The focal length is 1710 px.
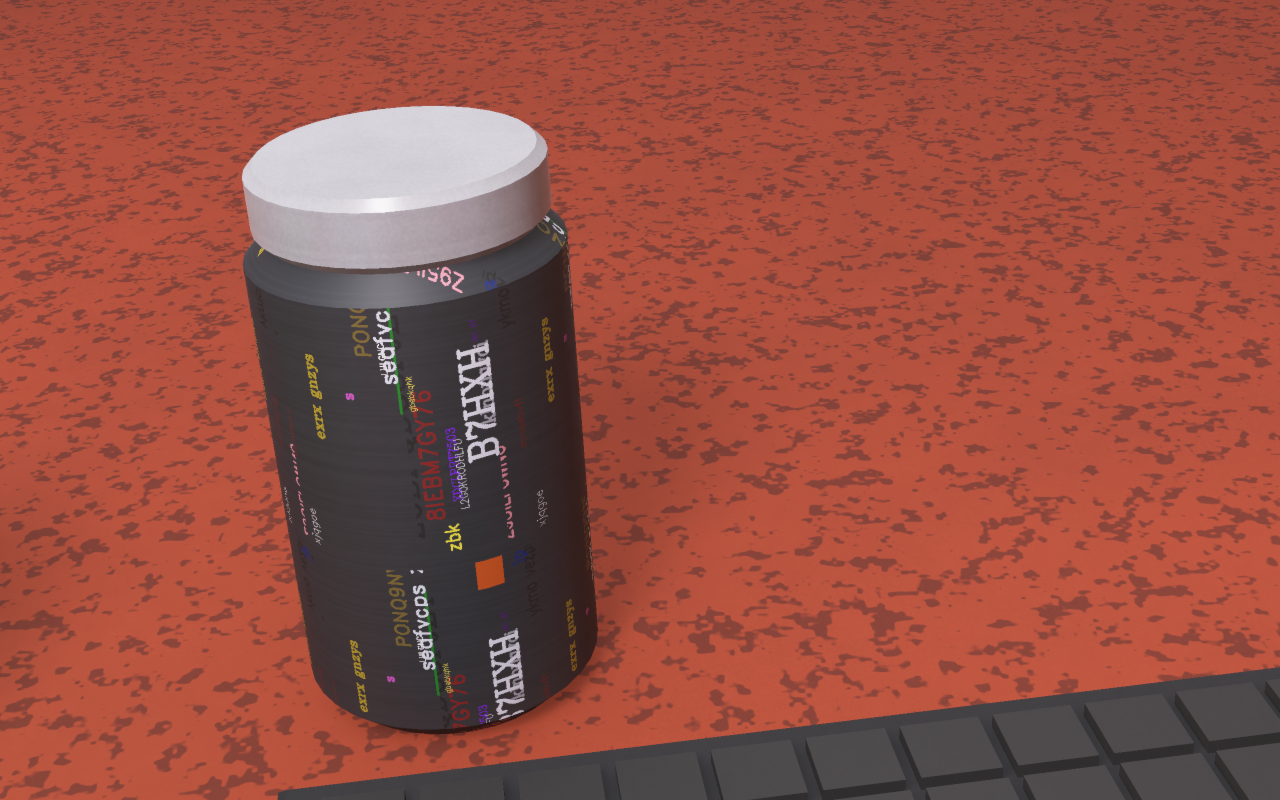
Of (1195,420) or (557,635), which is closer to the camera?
(557,635)

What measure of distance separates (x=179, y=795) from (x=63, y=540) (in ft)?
0.40

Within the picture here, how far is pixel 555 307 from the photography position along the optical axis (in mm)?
341

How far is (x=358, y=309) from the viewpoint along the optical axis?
1.048 feet

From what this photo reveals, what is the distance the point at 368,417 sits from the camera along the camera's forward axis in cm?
33.0

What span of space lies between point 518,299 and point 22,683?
0.16 m

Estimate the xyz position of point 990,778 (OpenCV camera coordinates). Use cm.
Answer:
(6.7, 7.2, 32.7)

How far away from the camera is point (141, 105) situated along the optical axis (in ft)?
2.67

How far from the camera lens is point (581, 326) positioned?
1.834 ft

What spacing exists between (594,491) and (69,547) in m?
0.14

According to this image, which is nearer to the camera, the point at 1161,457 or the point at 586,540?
the point at 586,540

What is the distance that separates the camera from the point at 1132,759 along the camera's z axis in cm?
32.9

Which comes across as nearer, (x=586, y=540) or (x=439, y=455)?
(x=439, y=455)

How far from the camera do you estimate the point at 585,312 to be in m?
0.57

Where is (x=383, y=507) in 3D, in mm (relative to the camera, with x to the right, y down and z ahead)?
(-51, 21, 339)

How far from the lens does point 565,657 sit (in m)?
0.37

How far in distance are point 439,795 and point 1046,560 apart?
171mm

